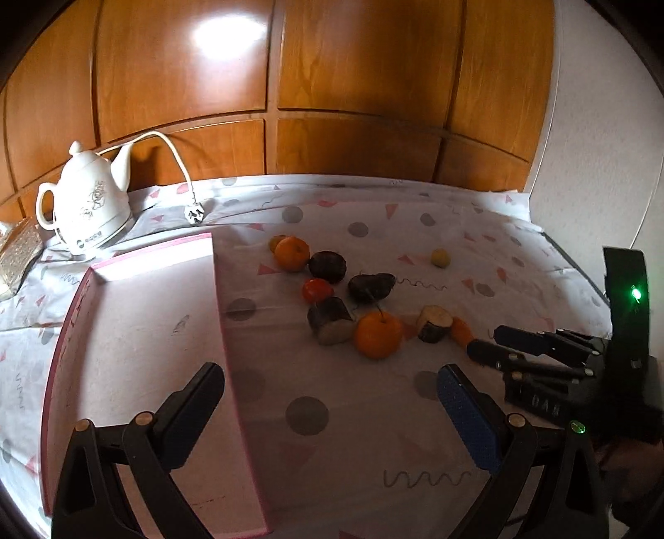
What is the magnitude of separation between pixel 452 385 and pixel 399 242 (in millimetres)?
307

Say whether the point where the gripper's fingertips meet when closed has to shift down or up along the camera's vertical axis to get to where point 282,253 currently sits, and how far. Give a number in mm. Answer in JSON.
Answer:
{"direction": "up", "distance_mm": 74}

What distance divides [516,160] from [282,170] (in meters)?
0.670

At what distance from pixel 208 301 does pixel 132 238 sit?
0.790 ft

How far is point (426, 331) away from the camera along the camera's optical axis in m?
0.228

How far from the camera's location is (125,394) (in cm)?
14.8

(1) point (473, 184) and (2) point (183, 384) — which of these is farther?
(1) point (473, 184)

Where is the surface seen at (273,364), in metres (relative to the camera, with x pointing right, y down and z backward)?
(-0.046, 0.062, -0.199)

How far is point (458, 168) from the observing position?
54.0cm

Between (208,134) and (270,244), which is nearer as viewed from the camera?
(270,244)

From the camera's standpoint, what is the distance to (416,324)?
0.824 ft

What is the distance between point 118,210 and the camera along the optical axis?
1.001ft

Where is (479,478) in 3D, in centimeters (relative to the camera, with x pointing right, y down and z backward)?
(11.5, 14.5, -12.9)

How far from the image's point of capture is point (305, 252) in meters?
0.280

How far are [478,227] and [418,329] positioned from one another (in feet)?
1.102

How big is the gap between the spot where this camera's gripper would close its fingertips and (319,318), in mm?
78

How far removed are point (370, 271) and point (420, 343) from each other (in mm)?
116

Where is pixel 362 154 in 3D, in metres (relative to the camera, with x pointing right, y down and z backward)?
(0.069, -0.284, -0.483)

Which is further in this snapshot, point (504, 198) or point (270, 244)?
point (504, 198)

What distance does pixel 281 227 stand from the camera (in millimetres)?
361

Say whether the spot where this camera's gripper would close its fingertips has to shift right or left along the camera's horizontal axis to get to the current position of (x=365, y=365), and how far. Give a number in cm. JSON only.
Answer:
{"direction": "right", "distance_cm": 3.0}

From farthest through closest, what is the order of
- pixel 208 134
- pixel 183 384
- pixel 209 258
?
pixel 208 134
pixel 209 258
pixel 183 384

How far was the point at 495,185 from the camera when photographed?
590 millimetres

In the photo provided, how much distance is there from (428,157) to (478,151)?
0.534 ft

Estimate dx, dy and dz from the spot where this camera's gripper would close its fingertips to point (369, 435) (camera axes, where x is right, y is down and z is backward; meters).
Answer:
(0.028, 0.071, -0.030)

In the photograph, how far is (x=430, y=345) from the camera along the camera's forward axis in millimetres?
230

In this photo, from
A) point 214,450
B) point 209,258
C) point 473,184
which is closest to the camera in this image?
point 214,450
